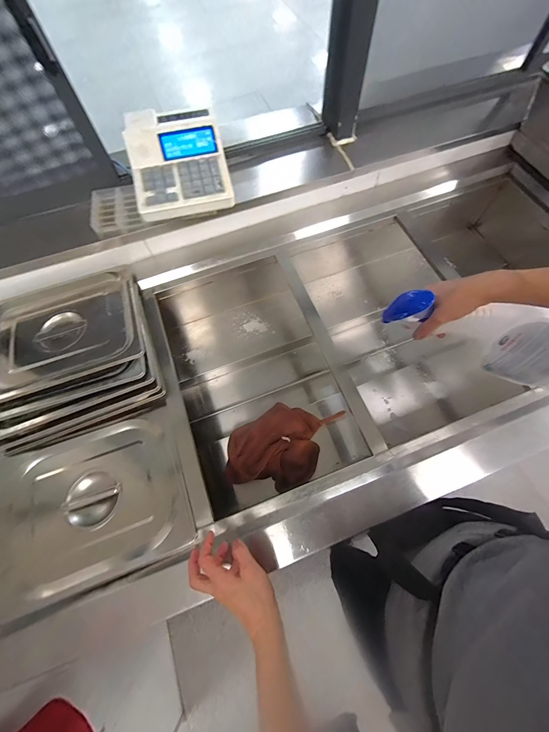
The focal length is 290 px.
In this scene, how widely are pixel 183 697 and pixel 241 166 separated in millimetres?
1729

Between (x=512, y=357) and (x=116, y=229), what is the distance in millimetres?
794

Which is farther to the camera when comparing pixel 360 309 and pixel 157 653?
pixel 157 653

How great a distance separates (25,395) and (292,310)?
0.657m

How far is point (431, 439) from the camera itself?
0.539m

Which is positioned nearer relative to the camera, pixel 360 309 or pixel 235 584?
pixel 235 584

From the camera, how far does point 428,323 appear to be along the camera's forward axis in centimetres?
43.1

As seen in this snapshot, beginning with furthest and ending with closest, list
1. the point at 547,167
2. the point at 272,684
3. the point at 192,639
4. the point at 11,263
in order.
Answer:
the point at 192,639 > the point at 547,167 > the point at 11,263 > the point at 272,684

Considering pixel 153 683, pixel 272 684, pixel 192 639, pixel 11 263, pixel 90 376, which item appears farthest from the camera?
pixel 192 639

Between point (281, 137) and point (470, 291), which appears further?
point (281, 137)

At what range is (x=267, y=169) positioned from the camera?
2.522 feet

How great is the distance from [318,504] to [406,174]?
0.858 meters

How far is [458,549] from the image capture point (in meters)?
0.346

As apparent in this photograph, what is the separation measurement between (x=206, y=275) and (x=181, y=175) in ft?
0.684

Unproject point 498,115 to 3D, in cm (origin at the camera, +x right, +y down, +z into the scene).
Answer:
(64.0, -71.6, 83.8)

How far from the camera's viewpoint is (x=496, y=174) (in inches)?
32.76

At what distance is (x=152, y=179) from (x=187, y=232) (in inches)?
5.10

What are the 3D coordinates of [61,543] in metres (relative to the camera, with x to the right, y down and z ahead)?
(-0.421, 0.350, 0.579)

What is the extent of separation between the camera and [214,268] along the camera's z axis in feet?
2.368

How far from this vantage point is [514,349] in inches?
16.90

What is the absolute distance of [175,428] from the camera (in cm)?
57.2

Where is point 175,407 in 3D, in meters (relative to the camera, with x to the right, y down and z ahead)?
(-0.199, 0.083, 0.590)

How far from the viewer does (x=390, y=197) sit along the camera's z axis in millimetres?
822
